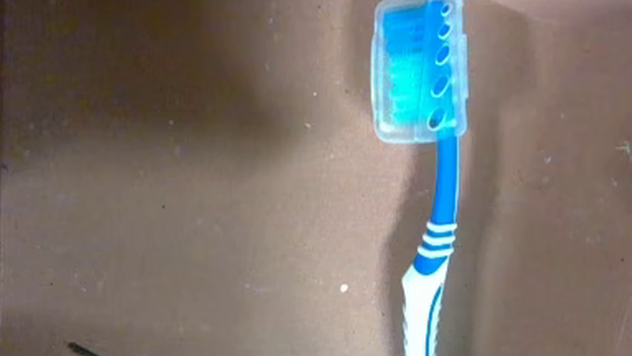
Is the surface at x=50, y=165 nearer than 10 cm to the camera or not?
no
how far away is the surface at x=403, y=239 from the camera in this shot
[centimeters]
15.4 cm
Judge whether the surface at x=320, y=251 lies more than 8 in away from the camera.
no
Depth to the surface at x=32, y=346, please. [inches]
6.9 in
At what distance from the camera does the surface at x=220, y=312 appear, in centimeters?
16.5 cm
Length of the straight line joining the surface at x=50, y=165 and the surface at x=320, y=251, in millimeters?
83 mm
